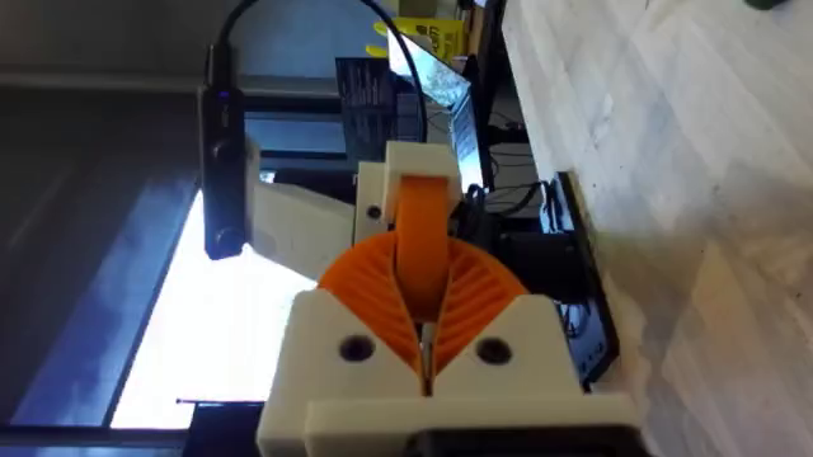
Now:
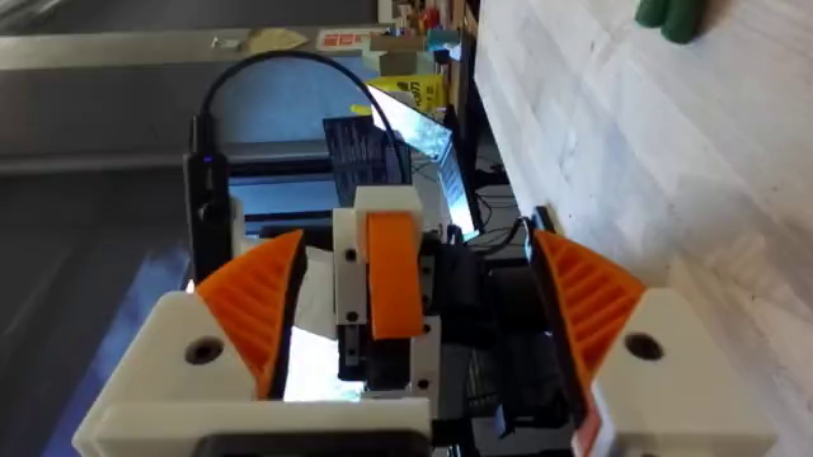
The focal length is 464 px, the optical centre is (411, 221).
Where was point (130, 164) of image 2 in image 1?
[134, 87]
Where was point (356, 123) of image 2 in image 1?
[369, 65]
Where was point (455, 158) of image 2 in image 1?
[471, 111]
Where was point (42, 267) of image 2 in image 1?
[43, 184]
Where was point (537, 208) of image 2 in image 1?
[559, 174]
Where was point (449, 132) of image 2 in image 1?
[465, 83]
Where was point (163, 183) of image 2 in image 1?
[167, 110]
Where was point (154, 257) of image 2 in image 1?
[154, 185]
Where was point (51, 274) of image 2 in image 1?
[52, 193]
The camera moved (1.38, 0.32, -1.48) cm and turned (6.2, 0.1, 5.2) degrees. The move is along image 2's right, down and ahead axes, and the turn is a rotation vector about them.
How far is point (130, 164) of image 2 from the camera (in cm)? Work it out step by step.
In image 1: (134, 87)
Lens distortion: small
Without the rotation = (134, 87) rotated by (-6.2, -0.1, -5.2) degrees = (130, 165)
Shift in y = 165 - 164 = 1 px, too small to triangulate
Depth by eye ~ 347.4 cm
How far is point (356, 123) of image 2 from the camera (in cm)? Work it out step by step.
In image 1: (369, 65)
Lens distortion: small
Without the rotation = (369, 65) rotated by (-6.2, -0.1, -5.2) degrees = (358, 123)
Shift in x = 358 - 356 = 2 px, too small to triangulate
Depth by eye ~ 200.5 cm
